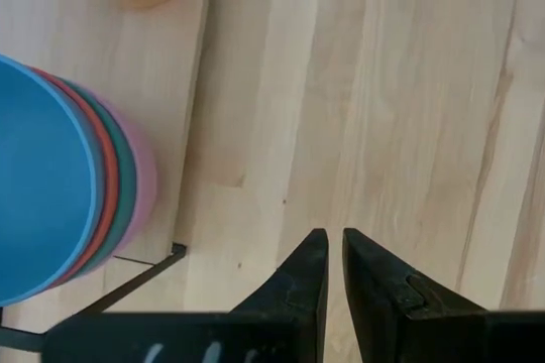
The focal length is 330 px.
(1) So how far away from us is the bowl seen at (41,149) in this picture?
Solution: approximately 23.5 centimeters
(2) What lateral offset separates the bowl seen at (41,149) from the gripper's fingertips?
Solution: left: 20.5 centimeters
